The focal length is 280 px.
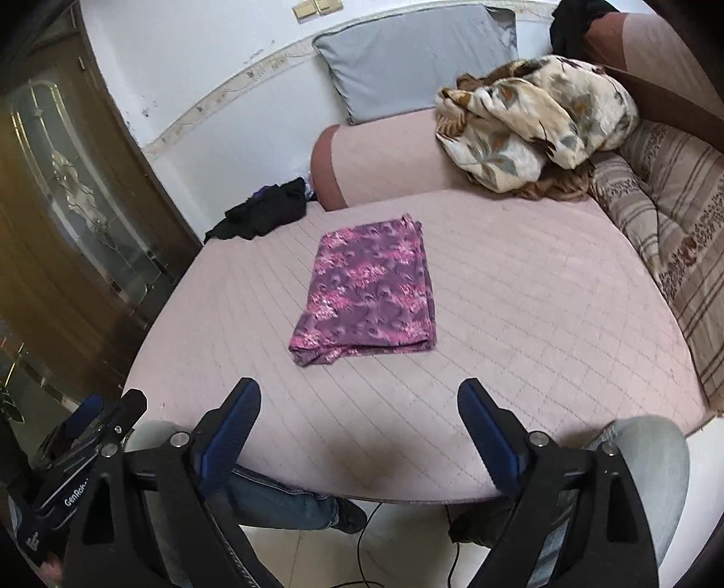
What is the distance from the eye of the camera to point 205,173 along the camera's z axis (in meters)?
1.142

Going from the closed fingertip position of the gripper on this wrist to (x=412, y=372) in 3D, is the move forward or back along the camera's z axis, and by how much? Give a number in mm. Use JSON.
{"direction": "forward", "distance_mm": 242}

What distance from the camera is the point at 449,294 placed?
17.54 inches

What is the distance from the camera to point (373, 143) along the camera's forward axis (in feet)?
2.376

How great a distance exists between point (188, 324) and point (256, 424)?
438 mm

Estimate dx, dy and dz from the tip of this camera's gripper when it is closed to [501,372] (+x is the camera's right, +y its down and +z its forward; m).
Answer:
(0.184, 0.053, 0.193)

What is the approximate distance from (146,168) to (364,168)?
3.813ft

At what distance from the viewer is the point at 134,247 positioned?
3.223ft

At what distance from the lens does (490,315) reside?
1.281 ft

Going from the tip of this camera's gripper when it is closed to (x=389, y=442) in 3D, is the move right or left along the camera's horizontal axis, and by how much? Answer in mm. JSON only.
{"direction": "right", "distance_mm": 36}

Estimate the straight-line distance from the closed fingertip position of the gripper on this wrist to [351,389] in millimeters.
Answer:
269

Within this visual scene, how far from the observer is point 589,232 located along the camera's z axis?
41.4 cm

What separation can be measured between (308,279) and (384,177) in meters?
0.391

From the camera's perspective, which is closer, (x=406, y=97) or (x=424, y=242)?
(x=424, y=242)

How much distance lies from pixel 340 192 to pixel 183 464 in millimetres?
846

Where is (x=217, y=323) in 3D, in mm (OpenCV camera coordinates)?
(-342, 47, 609)

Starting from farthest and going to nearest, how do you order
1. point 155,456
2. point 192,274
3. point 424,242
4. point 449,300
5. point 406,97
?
point 192,274
point 406,97
point 424,242
point 449,300
point 155,456

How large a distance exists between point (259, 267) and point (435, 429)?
1.976 ft

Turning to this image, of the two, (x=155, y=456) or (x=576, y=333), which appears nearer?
(x=155, y=456)

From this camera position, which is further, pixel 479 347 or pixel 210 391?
pixel 210 391

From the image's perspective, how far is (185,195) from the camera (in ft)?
4.041

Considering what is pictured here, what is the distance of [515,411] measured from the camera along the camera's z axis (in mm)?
281

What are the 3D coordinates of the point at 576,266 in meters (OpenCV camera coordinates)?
(0.382, -0.066, 0.380)

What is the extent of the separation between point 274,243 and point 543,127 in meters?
0.774

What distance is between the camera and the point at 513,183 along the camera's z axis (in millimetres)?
530

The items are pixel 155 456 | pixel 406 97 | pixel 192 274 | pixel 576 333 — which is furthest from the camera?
pixel 192 274

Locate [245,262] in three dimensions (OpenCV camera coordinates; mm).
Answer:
(-338, -123, 769)
